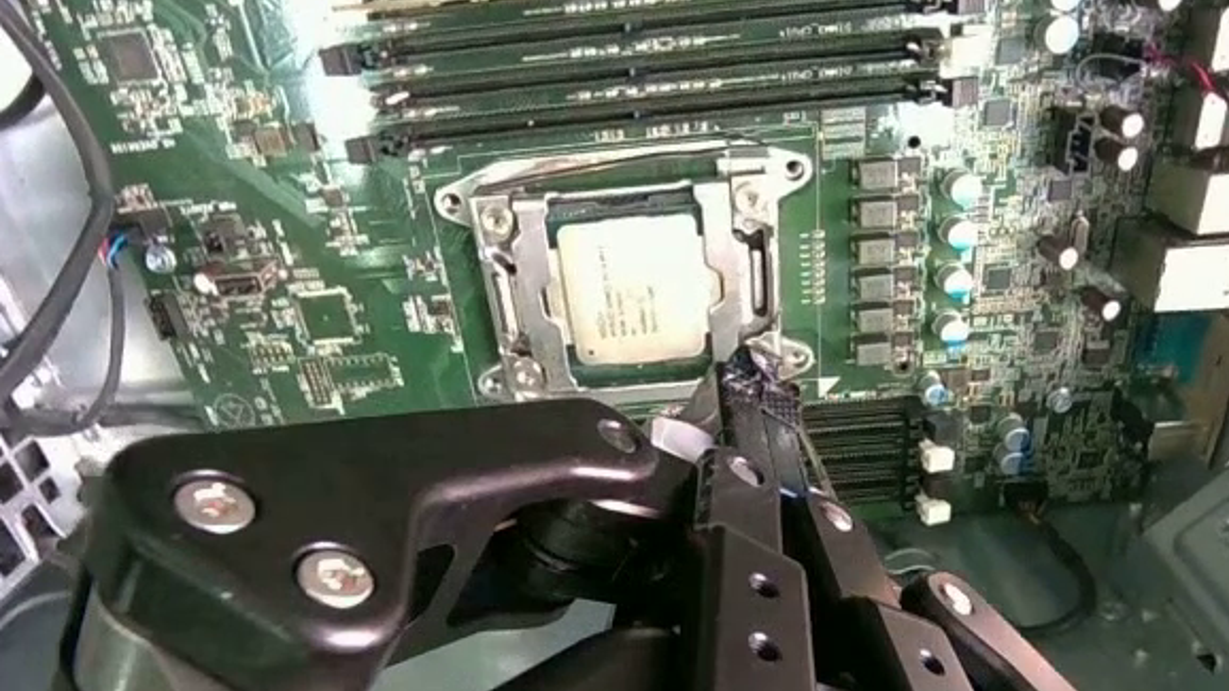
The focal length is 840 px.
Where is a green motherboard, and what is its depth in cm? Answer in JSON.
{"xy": [422, 181], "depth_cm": 22.9}
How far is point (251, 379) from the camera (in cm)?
26.0
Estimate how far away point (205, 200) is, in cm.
23.2
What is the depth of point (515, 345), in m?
0.25
